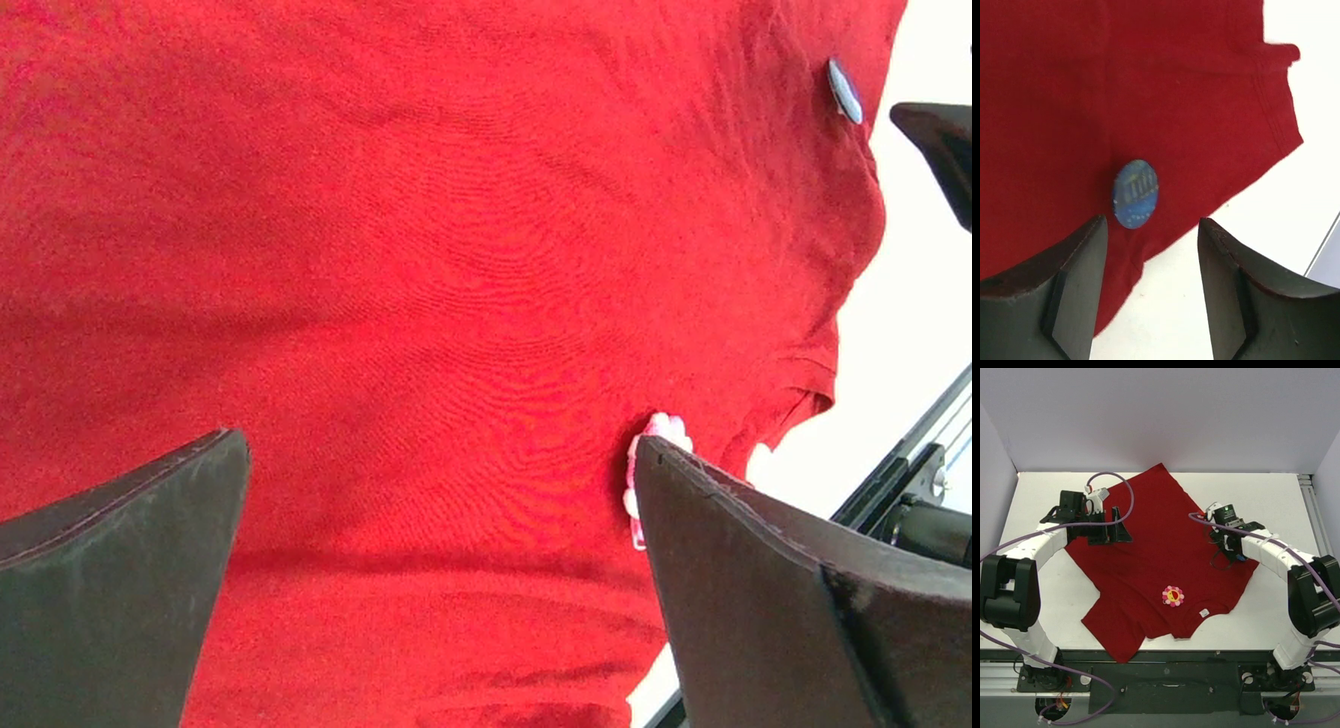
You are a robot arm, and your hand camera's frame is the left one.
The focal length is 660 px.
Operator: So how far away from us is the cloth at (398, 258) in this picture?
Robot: 242 millimeters.
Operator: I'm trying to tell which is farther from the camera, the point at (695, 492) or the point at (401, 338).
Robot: The point at (401, 338).
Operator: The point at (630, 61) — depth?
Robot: 302 millimeters.
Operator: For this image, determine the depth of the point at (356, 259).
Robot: 232 millimeters.
